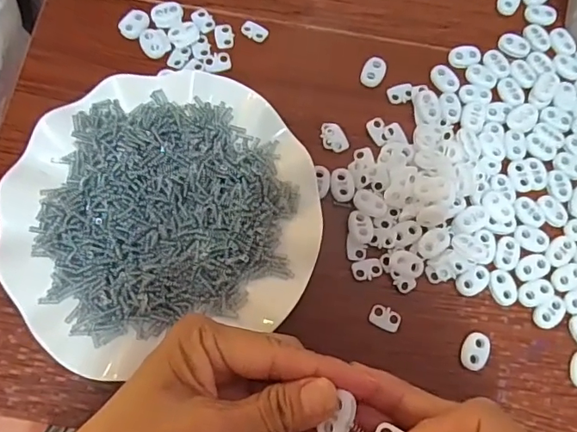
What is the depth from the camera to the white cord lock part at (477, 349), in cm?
31.0
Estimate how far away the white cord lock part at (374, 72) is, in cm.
35.9
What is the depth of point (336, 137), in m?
0.341
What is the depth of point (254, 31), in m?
0.363
